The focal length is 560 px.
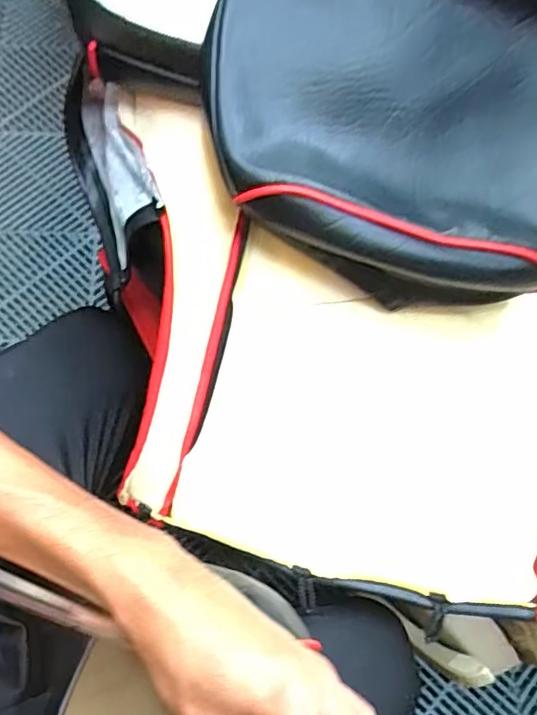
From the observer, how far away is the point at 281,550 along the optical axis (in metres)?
0.42

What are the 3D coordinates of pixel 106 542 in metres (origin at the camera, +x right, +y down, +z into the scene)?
(-0.079, 0.091, 0.251)

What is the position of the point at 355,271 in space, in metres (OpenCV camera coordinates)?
(0.056, -0.051, 0.415)

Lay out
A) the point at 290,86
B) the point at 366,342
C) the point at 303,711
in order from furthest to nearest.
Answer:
1. the point at 366,342
2. the point at 290,86
3. the point at 303,711

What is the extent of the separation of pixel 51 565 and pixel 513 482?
375mm

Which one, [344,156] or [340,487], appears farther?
[340,487]

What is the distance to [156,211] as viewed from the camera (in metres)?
0.40

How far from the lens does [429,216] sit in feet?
1.34

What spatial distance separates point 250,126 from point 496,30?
0.584ft

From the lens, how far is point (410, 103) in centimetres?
41.7

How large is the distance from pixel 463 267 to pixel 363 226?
0.08 m

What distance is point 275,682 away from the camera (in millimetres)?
224

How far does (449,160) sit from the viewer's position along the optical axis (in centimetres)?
42.8

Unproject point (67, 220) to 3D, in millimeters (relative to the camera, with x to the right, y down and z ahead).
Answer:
(-336, -210, 957)

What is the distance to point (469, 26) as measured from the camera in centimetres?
42.9

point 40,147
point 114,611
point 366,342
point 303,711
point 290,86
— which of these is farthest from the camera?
point 40,147

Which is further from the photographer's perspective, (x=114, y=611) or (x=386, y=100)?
(x=386, y=100)

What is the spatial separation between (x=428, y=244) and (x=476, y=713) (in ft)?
2.06

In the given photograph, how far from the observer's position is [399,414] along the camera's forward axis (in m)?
0.46

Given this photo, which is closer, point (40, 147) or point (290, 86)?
point (290, 86)

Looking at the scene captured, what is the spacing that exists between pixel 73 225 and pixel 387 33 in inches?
26.42

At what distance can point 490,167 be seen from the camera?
43.8cm

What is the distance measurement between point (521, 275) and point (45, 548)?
0.35m
